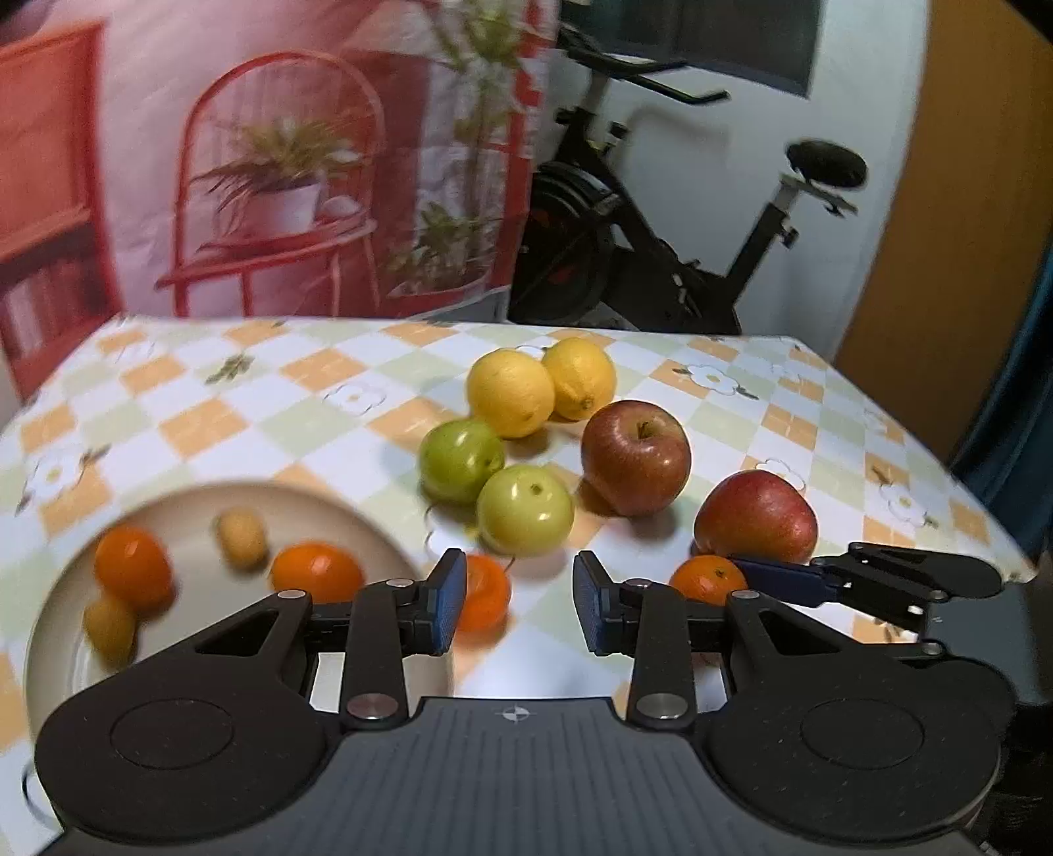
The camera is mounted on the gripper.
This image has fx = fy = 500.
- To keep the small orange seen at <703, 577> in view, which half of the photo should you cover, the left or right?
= left
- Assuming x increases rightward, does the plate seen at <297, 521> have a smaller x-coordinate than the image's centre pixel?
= yes
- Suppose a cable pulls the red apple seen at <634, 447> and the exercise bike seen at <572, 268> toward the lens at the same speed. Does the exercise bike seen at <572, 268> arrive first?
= no
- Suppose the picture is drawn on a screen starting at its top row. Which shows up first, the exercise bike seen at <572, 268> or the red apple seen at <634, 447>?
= the exercise bike
